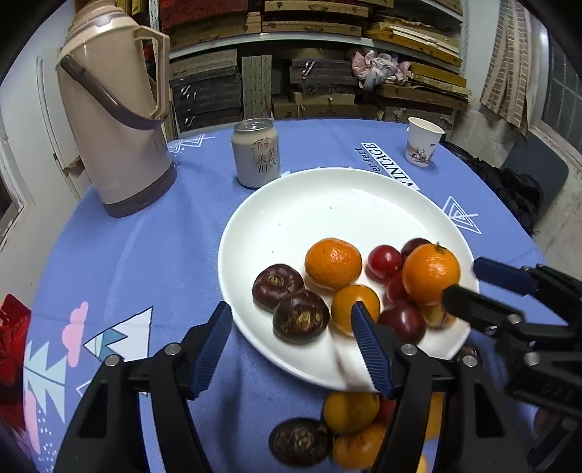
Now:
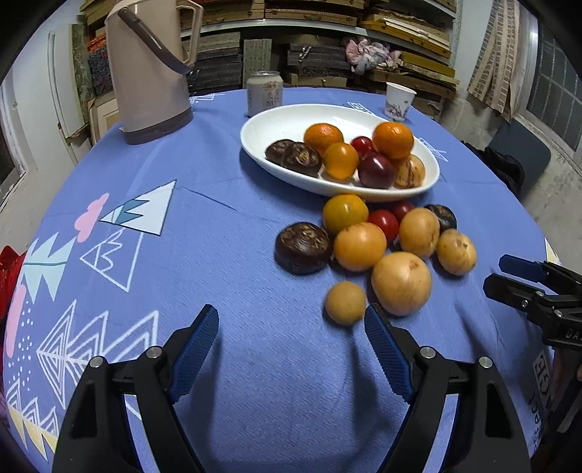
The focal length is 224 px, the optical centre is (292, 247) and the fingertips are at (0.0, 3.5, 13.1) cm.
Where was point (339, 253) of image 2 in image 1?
[338, 459]
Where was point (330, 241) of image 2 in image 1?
[329, 444]
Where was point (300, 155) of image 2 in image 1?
[298, 320]
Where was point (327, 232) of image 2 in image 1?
[328, 431]
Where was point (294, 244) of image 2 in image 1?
[288, 453]
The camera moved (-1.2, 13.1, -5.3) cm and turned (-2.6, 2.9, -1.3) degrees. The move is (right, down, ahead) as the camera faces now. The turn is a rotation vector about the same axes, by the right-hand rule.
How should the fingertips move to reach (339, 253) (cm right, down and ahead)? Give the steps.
Same point in image 1: (338, 459)
Lens distortion: too large to triangulate
Depth ≈ 15.5 cm
Right of the camera = (x - centre x) × depth / focal length = (339 - 292) × 15.5 / 224 = 3.3 cm
Down from the camera = (y - centre y) × depth / focal length = (253 - 247) × 15.5 / 224 = 0.4 cm
From the fingertips = (right, down, depth) - fingertips = (3.3, 0.4, 15.5) - (0.0, 3.5, 13.1) = (3.3, -3.1, 2.4) cm
Would closing now pinch that exact spot? no
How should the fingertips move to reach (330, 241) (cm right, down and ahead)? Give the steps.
Same point in image 1: (329, 444)
Lens distortion: too large to triangulate
Depth ≈ 16.7 cm
Right of the camera = (x - centre x) × depth / focal length = (330 - 292) × 16.7 / 224 = 2.8 cm
Down from the camera = (y - centre y) × depth / focal length = (241 - 247) × 16.7 / 224 = -0.4 cm
From the fingertips = (right, down, depth) - fingertips = (2.8, -0.4, 16.7) - (0.0, 3.5, 13.1) = (2.8, -3.9, 3.6) cm
Would closing now pinch that exact spot? no
